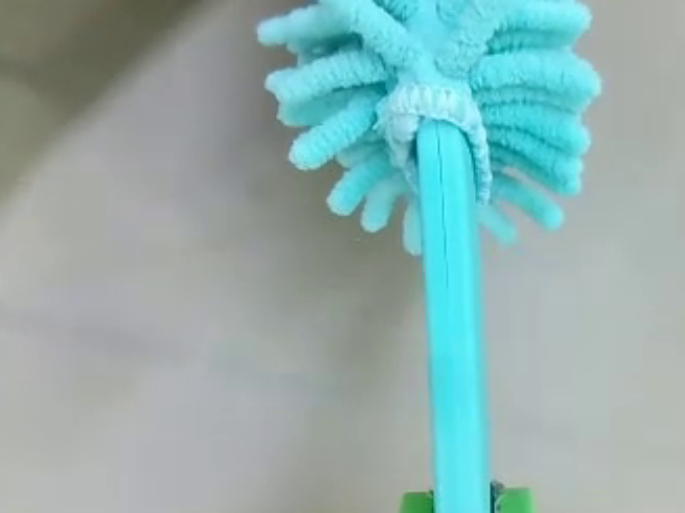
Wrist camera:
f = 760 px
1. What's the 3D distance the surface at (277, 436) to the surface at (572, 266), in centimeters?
About 14.2 cm apart.
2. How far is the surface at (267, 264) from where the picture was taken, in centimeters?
It's 30.6 cm away.
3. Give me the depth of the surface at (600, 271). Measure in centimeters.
It's 31.2 cm away.
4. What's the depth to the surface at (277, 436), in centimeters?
29.3 cm, roughly.
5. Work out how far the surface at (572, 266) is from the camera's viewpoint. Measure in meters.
It's roughly 0.312 m from the lens.
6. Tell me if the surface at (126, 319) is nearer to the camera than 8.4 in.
No.
